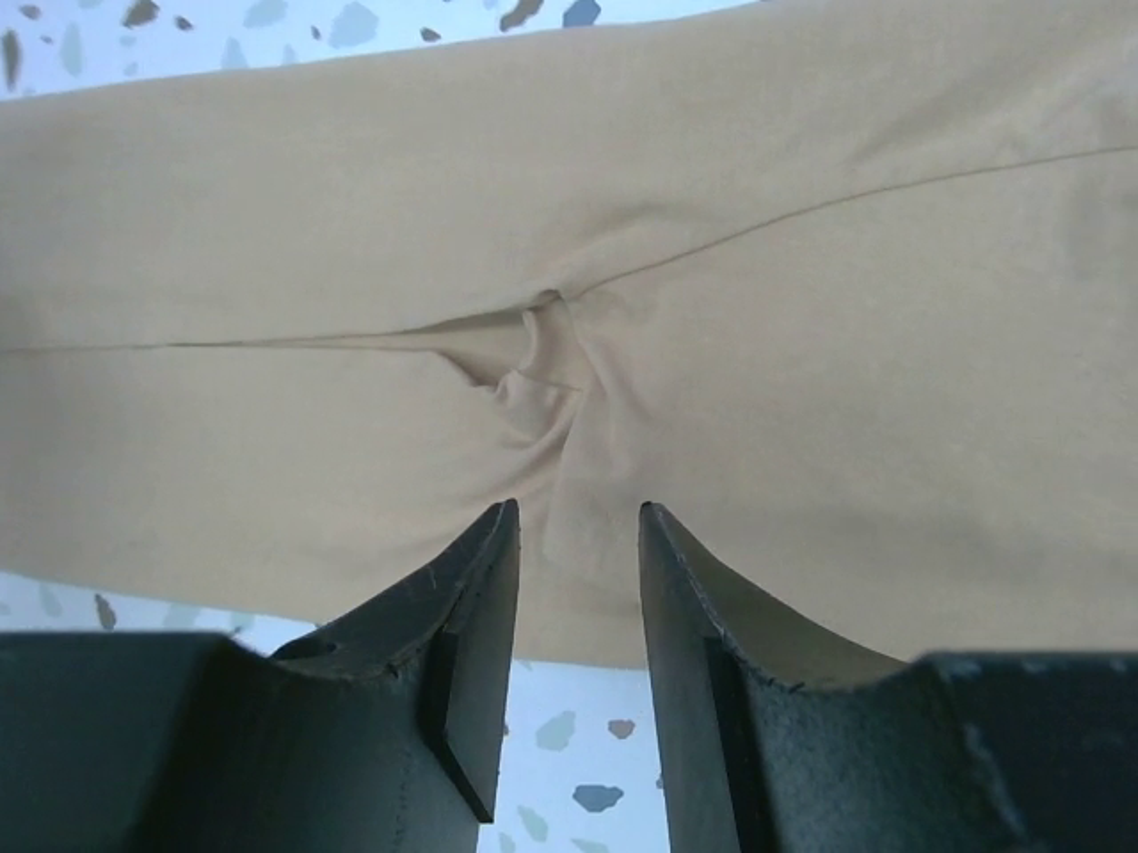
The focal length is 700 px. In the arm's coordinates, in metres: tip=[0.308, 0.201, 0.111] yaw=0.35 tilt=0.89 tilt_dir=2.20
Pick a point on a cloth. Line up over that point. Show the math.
Cloth: pixel (776, 271)
Spot straight below the gripper: (669, 480)
Gap right in the image ≈ 0.035 m
Gap up in the image ≈ 0.069 m
Image right, in the arm's axes = (cos(yaw), sin(yaw)) = (cos(0.35), sin(0.35)) = (0.939, 0.343)
Image up, in the arm's axes = (-sin(yaw), cos(yaw)) = (-0.343, 0.939)
Move = gap right * image right + gap up * image up = 0.035 * (0.939, 0.343) + 0.069 * (-0.343, 0.939) = (0.009, 0.077) m
Target = tip + move = (0.308, 0.201) + (0.009, 0.077) = (0.317, 0.278) m
Distance to move = sqrt(0.009^2 + 0.077^2) = 0.078 m
Lined up already (within 0.02 m)? 0.078 >= 0.02, so no
